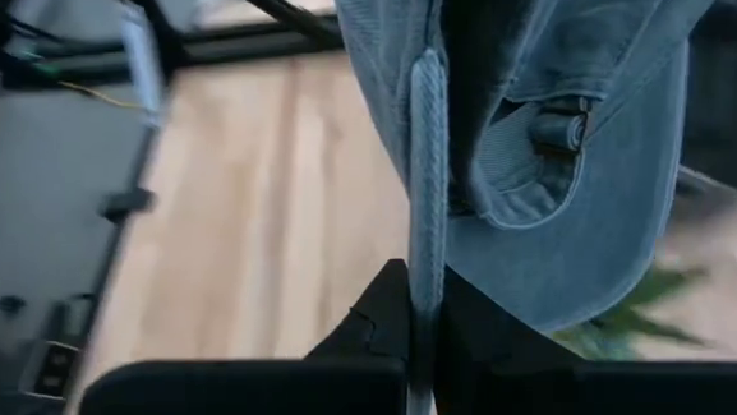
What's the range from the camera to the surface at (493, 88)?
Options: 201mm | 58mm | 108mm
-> 108mm
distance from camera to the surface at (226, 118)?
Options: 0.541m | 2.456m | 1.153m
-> 0.541m
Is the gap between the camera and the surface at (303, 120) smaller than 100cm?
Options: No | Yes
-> Yes
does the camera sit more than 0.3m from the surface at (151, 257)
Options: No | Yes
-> Yes
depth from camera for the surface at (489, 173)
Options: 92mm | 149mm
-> 149mm
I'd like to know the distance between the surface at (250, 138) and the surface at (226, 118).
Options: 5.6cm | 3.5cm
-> 5.6cm
